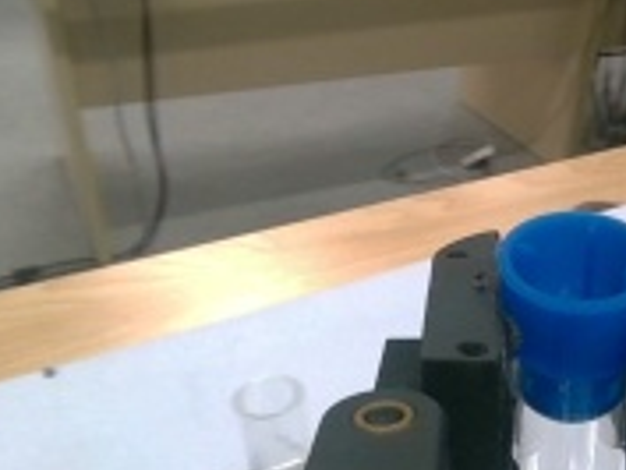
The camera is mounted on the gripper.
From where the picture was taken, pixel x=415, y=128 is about 224.6 centimeters away.
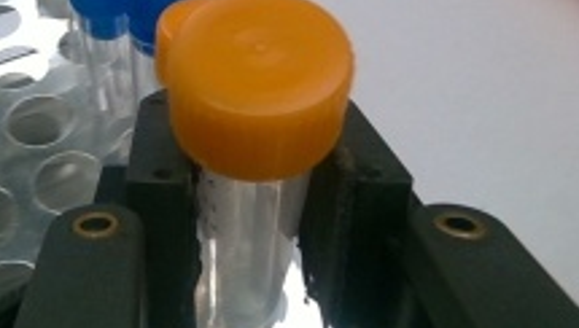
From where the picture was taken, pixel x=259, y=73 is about 7.7 centimeters away.
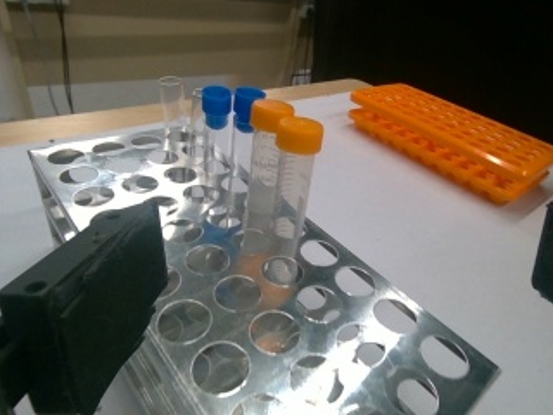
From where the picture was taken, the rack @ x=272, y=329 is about 14.2 centimeters away.
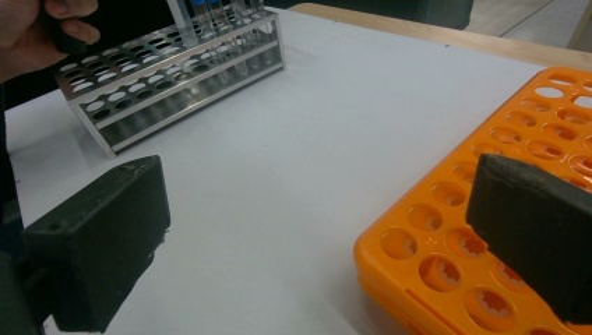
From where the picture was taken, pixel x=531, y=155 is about 18.0 centimeters away.
